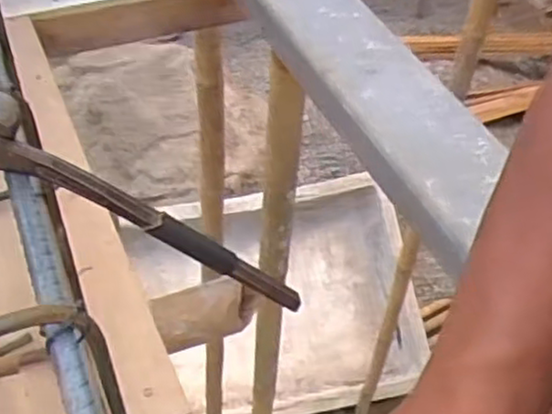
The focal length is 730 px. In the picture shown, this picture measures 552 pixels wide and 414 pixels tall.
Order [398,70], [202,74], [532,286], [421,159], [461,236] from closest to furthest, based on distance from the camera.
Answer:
[532,286]
[461,236]
[421,159]
[398,70]
[202,74]

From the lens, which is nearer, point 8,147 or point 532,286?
point 532,286

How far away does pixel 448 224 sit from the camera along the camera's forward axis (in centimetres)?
50.8

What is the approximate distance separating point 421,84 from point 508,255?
0.356m

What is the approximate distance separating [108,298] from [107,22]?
1.523 feet

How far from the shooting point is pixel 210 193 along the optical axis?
237.3 cm

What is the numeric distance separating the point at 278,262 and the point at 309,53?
105.6 centimetres

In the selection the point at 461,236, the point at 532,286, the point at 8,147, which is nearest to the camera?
the point at 532,286

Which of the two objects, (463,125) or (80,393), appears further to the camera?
(463,125)

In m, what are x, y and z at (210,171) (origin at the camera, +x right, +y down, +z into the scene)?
(-0.206, -0.110, 2.288)

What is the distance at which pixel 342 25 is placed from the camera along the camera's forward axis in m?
0.662

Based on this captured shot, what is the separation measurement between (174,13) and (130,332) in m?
0.523

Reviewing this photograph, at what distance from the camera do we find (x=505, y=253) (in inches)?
11.00

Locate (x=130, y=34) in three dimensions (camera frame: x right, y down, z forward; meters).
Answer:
(-0.192, -0.229, 0.964)

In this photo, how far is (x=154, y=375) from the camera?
55.2 cm

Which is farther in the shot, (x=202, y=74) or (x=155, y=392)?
(x=202, y=74)

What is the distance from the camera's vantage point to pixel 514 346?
0.262m

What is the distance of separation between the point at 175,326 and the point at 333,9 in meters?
0.441

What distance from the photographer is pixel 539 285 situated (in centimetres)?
26.7

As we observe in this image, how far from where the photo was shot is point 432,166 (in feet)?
1.790

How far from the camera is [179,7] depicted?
96.1 cm

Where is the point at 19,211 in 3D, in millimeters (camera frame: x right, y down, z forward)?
(-118, 2, 332)

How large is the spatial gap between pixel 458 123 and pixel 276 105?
0.755 metres
